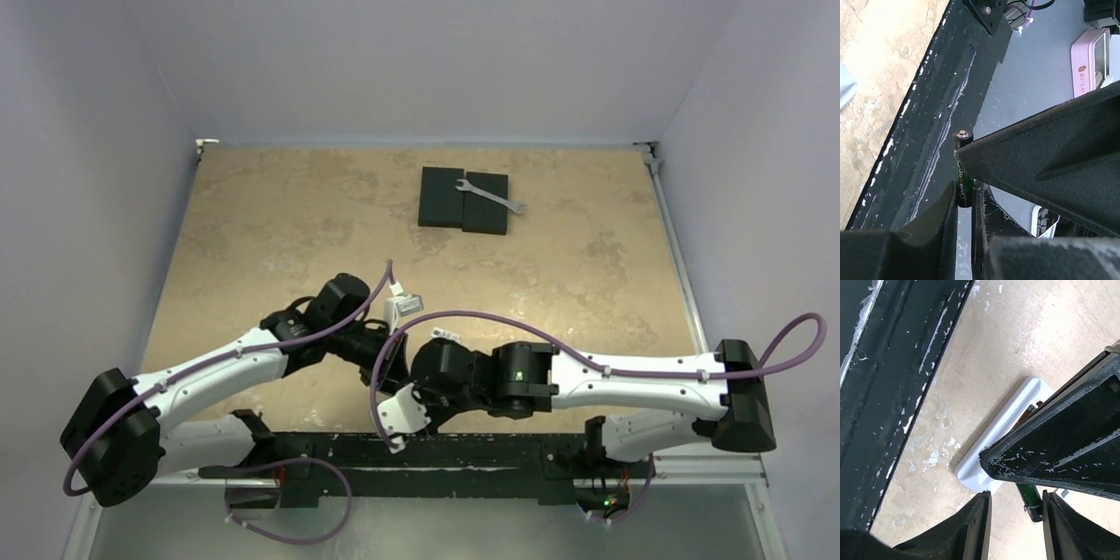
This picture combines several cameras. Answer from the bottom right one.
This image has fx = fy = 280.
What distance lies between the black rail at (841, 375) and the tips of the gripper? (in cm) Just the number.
17.0
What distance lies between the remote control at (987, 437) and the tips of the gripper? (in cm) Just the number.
13.0
